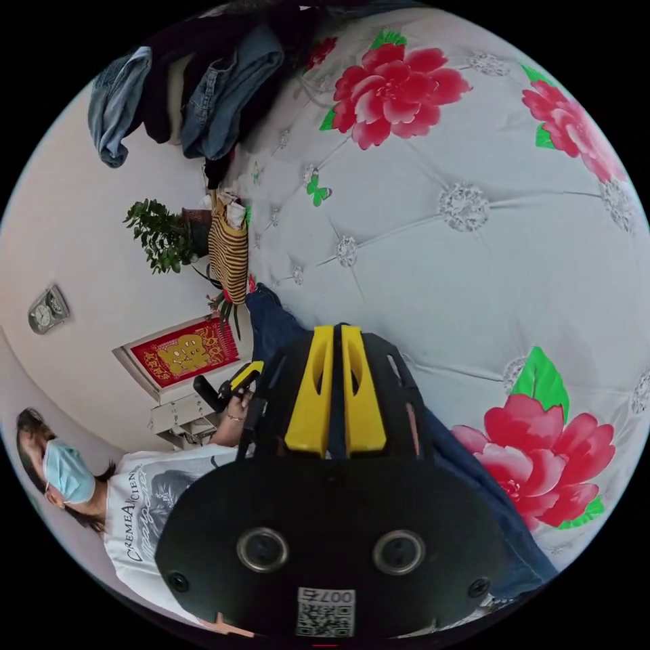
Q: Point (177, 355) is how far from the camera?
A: About 1.383 metres.
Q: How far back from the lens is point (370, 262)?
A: About 0.145 metres.
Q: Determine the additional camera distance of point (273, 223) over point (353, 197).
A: About 0.131 metres.
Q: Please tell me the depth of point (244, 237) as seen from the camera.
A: About 0.379 metres.
